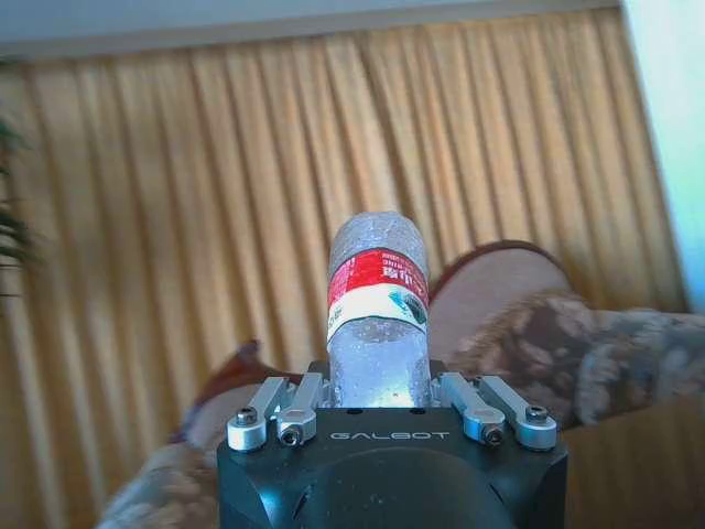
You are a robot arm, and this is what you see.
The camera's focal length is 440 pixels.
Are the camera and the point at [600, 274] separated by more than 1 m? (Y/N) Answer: Y
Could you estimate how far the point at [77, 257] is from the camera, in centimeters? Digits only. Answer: 203.9
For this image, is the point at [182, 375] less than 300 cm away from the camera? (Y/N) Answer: Y
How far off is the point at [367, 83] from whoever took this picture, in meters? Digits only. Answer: 2.314
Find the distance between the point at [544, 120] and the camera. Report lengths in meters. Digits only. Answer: 2.518
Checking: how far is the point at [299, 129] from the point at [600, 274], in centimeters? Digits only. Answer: 190.1
